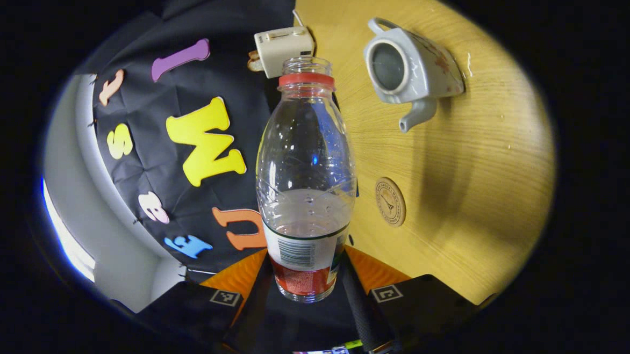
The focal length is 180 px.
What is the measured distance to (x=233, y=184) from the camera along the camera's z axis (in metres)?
0.649

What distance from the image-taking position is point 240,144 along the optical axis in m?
0.588

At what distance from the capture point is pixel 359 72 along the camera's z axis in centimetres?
22.7

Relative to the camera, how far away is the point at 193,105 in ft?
1.648

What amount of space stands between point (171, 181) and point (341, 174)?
867 millimetres

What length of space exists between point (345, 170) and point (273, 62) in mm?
423

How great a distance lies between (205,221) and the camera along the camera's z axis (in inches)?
27.52

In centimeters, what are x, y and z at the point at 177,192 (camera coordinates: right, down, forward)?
(-65.7, 8.5, 62.5)

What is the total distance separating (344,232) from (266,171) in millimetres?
62

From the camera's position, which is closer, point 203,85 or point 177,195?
point 203,85

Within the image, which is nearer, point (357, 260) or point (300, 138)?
point (300, 138)

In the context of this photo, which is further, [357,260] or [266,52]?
[266,52]

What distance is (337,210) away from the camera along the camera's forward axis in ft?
0.290

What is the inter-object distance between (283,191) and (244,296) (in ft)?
0.225

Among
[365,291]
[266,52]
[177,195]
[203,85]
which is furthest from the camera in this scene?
[177,195]

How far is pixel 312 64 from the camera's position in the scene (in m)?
0.069

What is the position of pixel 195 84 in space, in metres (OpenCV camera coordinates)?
(-0.474, -0.429, 0.467)

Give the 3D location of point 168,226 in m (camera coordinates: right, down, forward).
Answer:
(-0.835, 0.328, 0.677)

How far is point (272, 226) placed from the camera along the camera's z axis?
0.090 meters

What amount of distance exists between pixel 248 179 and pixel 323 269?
0.615 m

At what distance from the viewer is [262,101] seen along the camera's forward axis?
21.51 inches

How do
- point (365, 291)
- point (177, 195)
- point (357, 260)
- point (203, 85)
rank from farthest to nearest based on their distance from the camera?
point (177, 195), point (203, 85), point (357, 260), point (365, 291)
